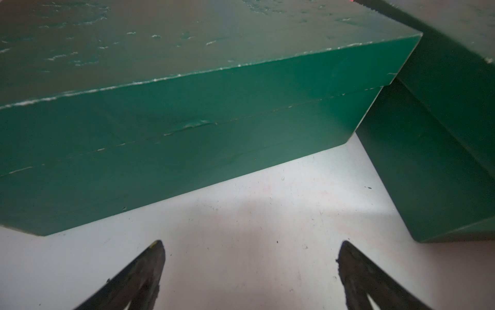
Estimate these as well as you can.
- the move, not forward, that aims the claw at the green shoebox at (157,98)? Give it in centimetres.
- Left 5.2 cm; up 6.9 cm.
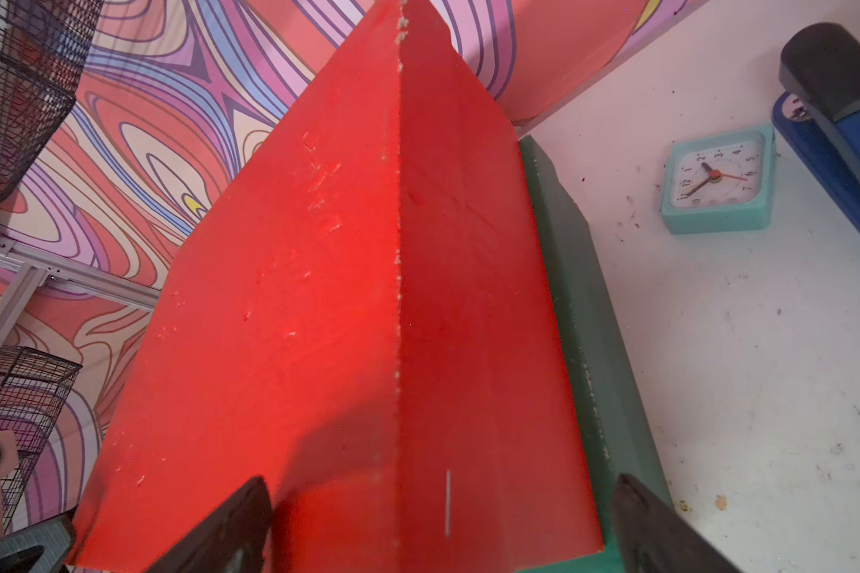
- the move, not forward, that aims the claw at the small teal clock at (717,191)? Give it in centimetres.
- Right 19.2 cm; up 3.4 cm.
